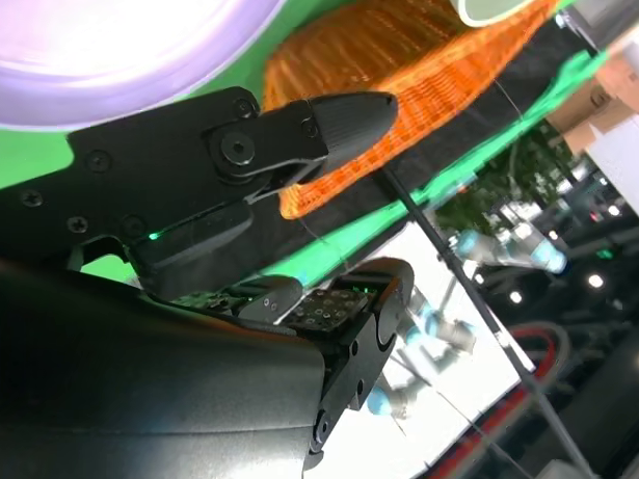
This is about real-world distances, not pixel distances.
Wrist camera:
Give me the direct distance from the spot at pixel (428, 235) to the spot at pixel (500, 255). Around 0.73 m
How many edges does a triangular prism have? Nine edges
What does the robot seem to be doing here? It seems to be working with containers on a green tabletop, though the exact task isn't clear.
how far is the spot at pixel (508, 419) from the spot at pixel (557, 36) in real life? Around 3.29 m
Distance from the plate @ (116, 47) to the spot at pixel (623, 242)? Around 5.95 m
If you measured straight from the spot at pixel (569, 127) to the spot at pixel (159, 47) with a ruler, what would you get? Around 2.56 m
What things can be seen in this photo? There is a black gripper, an orange woven basket, a pale purple round dish, part of a pale green round container, a green surface, a thin black pole and a blurry background with lights.
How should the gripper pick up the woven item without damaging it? Grip it gently by its rim so that the weave isn't crushed or bent.
